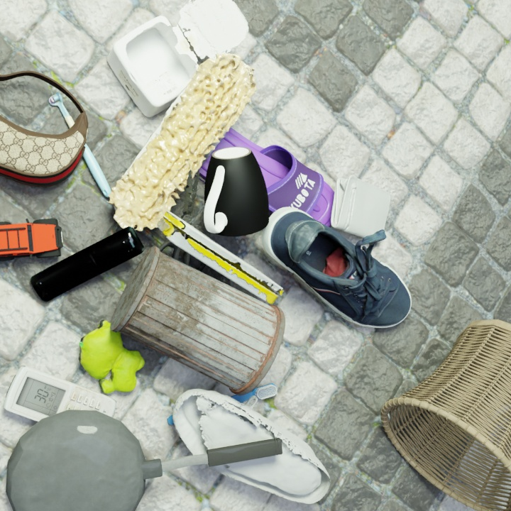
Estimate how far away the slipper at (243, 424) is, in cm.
90.3
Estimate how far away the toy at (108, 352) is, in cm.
86.6
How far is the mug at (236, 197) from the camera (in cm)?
84.2
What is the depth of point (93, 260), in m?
0.841
